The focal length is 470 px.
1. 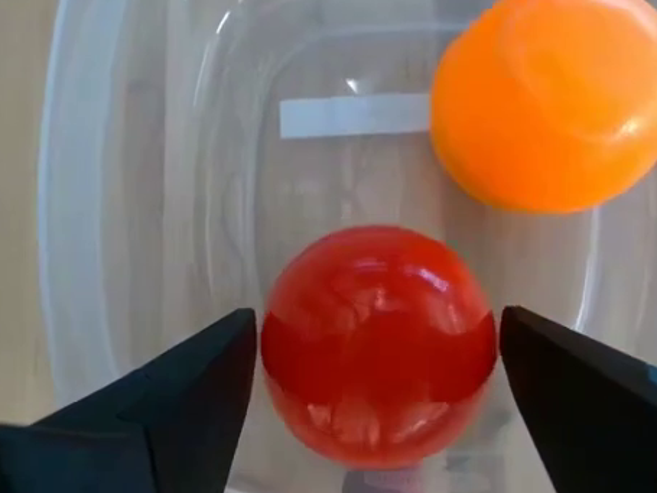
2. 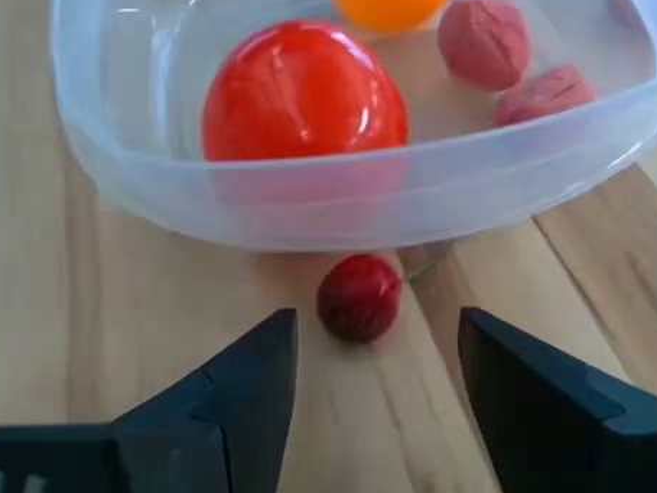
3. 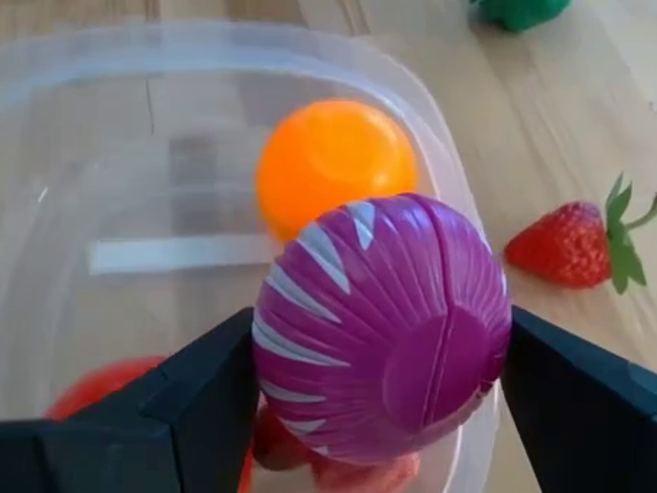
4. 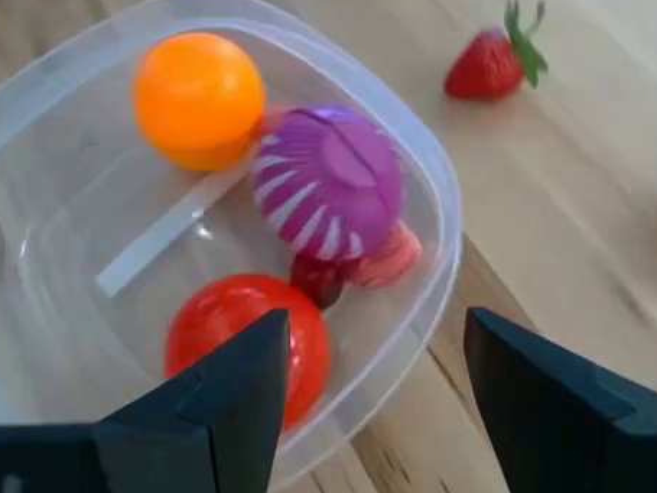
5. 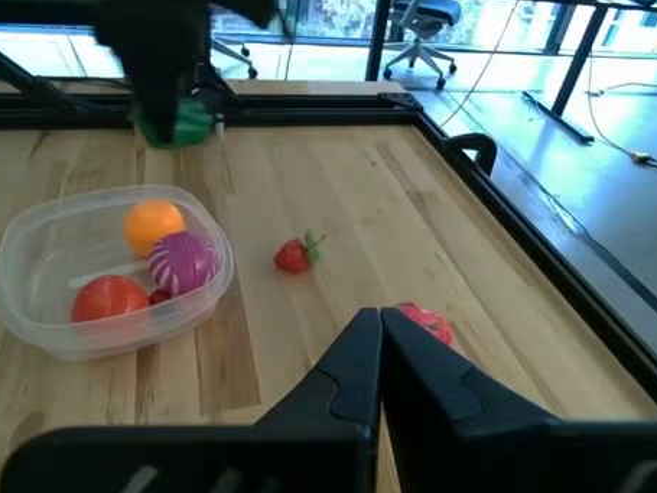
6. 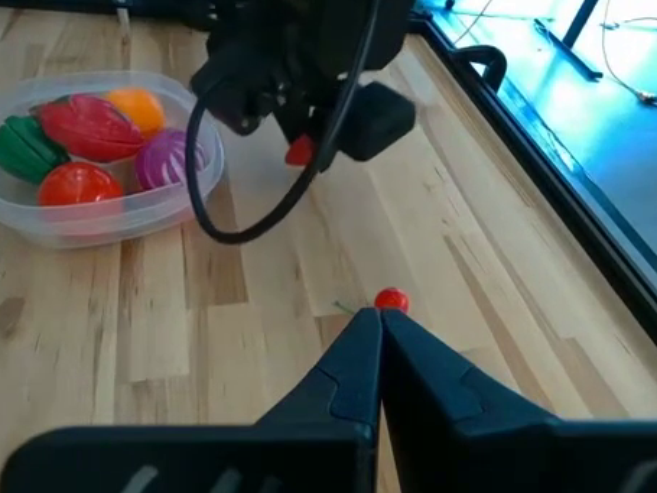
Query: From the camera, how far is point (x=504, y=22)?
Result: Its depth is about 141.5 in.
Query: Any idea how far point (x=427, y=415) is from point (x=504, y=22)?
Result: Around 164.0 in, point to point.
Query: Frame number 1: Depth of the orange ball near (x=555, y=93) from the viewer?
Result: Maybe 3.8 in.
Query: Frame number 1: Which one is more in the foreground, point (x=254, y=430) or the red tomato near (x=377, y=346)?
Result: The red tomato near (x=377, y=346).
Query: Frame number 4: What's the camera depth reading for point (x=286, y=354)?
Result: The camera is 3.9 in from point (x=286, y=354).
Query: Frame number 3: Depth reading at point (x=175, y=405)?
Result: Its depth is about 2.5 in.
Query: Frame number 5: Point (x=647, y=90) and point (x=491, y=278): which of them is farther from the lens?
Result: Point (x=647, y=90) is further.
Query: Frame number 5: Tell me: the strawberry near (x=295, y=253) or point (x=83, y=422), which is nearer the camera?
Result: The closer one is point (x=83, y=422).
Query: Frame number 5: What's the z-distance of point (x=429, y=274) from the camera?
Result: Its depth is about 19.4 in.
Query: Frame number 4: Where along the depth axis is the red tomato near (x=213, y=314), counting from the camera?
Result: The red tomato near (x=213, y=314) sits about 5.7 in away.
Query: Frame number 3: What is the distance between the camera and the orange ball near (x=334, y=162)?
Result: The orange ball near (x=334, y=162) sits about 5.7 in away.
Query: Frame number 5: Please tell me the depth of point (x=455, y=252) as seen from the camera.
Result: Close to 20.7 in.
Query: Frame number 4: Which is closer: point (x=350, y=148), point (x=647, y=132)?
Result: Point (x=350, y=148), it seems.
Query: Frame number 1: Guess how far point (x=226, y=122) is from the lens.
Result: Close to 5.9 in.
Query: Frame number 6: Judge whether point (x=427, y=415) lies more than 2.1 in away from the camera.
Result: yes
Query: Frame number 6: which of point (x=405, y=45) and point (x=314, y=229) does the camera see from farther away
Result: Point (x=405, y=45) is more distant.
